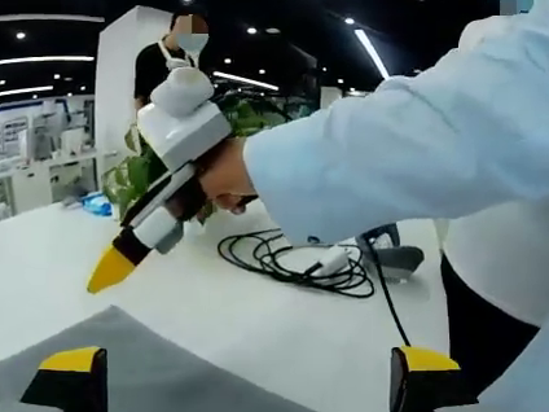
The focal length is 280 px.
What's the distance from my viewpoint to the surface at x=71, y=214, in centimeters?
around 68.9 centimeters
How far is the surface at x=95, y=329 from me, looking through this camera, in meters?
around 0.278 meters
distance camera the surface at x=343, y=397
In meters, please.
around 0.227 meters
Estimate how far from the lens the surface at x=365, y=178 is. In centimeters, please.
around 17.7 centimeters
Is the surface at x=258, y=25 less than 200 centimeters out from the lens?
no
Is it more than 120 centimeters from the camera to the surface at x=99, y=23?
yes
